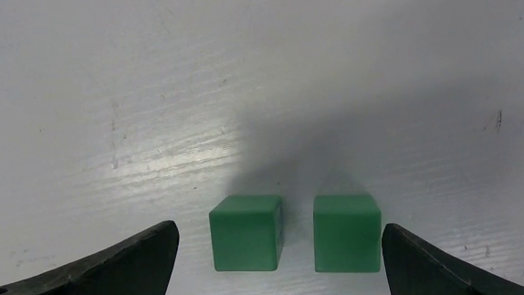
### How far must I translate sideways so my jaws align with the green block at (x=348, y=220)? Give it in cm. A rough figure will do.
3 centimeters to the right.

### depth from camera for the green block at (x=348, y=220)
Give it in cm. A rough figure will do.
16 centimeters.

